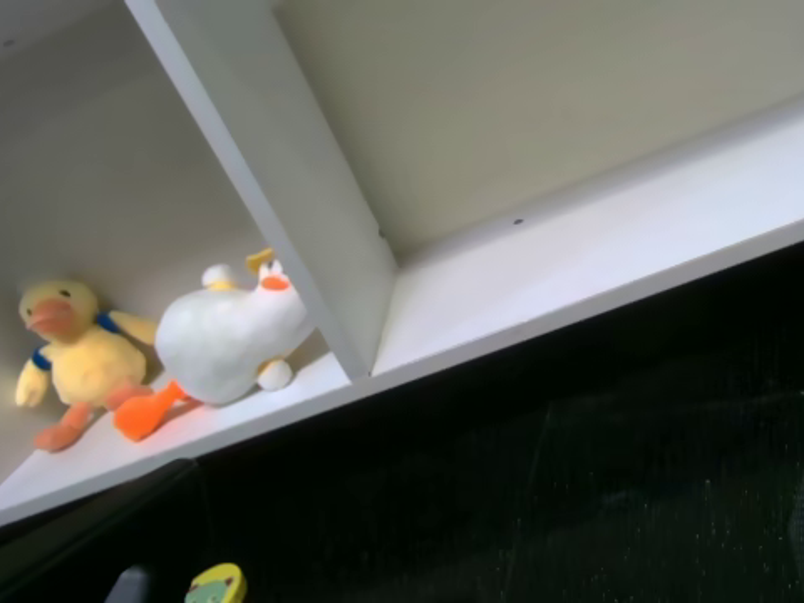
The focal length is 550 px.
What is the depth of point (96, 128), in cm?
40.9
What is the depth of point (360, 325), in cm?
33.9
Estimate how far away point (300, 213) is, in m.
0.31
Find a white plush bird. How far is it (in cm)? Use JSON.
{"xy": [231, 329], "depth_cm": 33.9}
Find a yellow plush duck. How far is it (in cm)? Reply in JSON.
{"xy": [91, 360], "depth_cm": 43.0}
